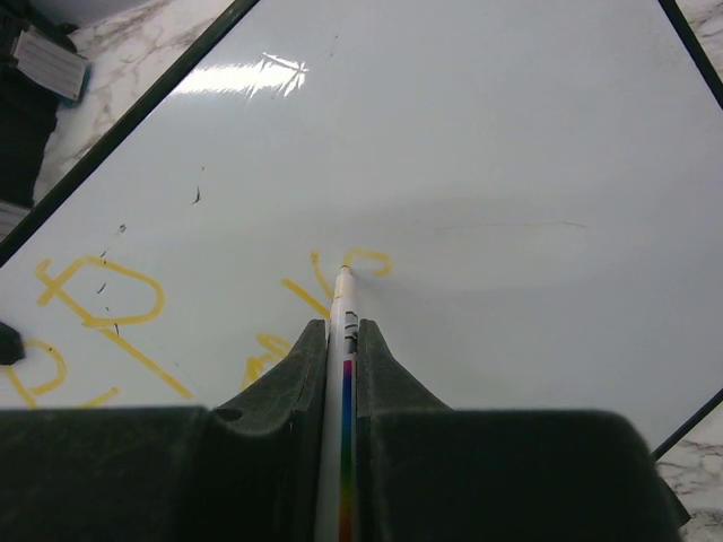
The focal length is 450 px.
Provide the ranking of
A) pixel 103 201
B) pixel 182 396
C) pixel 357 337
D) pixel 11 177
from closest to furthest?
pixel 357 337 < pixel 103 201 < pixel 182 396 < pixel 11 177

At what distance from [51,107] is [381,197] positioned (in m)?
0.581

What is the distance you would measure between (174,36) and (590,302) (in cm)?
56.1

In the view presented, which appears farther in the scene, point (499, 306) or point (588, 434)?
point (499, 306)

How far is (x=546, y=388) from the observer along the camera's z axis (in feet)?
0.728

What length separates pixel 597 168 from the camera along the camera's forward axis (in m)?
0.196

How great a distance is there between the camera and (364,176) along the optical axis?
0.183 m

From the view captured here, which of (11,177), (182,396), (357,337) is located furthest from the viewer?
(11,177)

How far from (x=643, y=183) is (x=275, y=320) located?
17.7 centimetres

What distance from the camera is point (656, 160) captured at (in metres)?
0.198

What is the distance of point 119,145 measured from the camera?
16.6 centimetres

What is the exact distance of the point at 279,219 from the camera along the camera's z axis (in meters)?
0.182

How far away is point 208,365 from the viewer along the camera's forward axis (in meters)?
0.190

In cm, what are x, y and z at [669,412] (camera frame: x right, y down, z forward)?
(16.6, 7.6, 23.8)

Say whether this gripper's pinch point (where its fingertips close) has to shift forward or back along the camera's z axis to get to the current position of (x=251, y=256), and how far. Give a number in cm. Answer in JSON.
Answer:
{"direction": "forward", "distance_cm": 3.4}

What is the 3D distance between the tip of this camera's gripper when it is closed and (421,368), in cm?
7.4

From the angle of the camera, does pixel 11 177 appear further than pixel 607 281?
Yes

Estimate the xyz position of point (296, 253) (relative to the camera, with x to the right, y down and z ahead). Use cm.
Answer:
(-2.9, -0.8, 18.6)

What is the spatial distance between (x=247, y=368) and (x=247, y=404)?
11.7cm

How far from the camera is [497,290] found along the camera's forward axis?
0.206 metres

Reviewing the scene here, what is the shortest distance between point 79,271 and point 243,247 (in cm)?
6.4

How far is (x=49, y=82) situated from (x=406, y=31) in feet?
1.837

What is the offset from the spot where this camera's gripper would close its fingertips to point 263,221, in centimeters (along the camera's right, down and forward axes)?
(-3.5, -4.1, 3.2)

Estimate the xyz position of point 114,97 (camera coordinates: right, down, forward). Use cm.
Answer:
(-31.0, -21.8, 54.3)

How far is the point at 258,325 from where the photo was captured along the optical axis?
7.49 inches

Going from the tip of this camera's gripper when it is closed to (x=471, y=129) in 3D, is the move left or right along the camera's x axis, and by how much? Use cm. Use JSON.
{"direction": "right", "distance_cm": 5.1}

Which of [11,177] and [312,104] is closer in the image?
[312,104]
